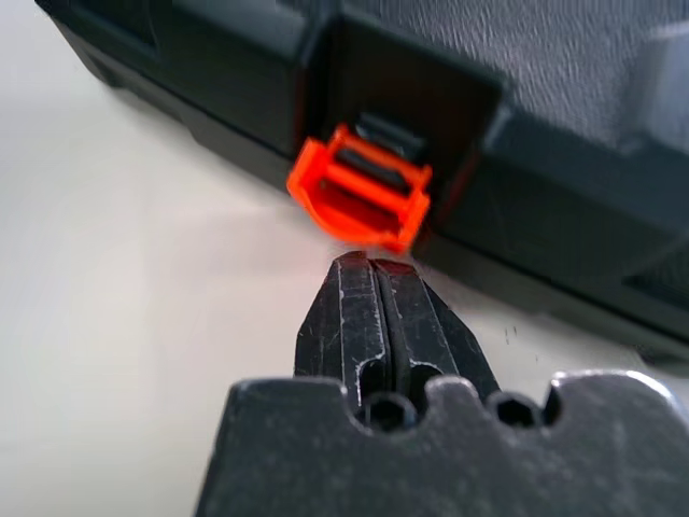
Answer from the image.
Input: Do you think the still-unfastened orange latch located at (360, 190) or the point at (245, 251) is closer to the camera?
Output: The still-unfastened orange latch located at (360, 190).
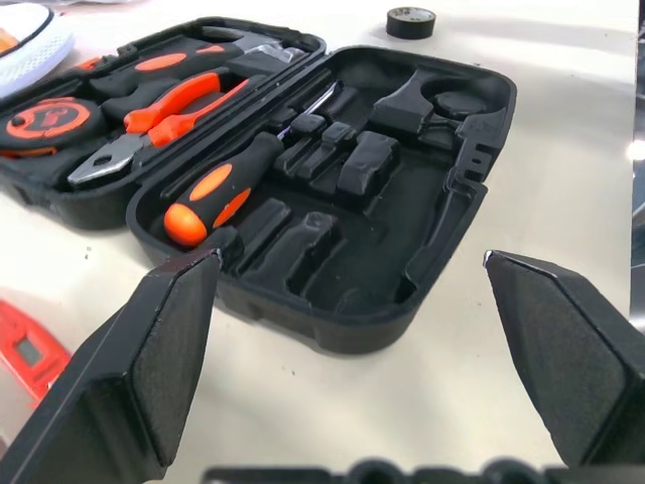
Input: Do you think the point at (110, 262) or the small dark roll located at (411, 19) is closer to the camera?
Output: The point at (110, 262).
